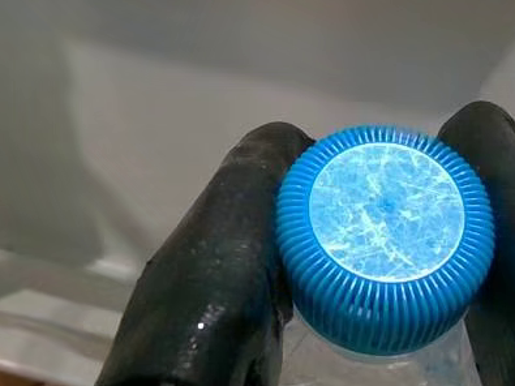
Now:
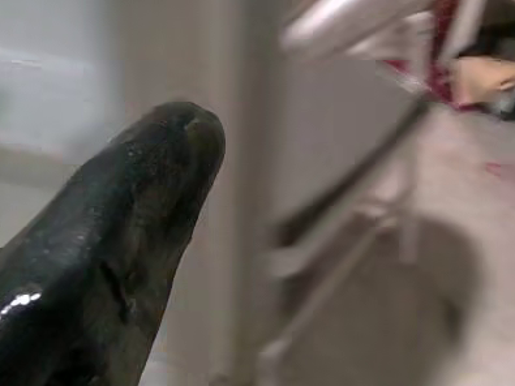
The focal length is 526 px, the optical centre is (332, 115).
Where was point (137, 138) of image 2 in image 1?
on the gripper
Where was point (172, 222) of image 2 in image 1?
on the gripper
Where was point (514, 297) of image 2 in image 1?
out of view
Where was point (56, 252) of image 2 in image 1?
on the gripper
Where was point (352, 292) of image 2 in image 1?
hidden
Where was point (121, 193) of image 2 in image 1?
on the gripper
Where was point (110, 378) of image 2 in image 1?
on the gripper
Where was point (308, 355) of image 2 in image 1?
hidden
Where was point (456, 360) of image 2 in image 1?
out of view
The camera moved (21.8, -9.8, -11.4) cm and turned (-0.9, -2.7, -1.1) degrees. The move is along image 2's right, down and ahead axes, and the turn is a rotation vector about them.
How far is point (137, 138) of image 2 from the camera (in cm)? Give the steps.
Match in image 1: it moves with the camera, so can't triangulate
Estimated depth ≈ 7.9 cm
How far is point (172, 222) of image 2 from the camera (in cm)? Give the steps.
Match in image 1: it moves with the camera, so can't triangulate
Estimated depth ≈ 7.8 cm
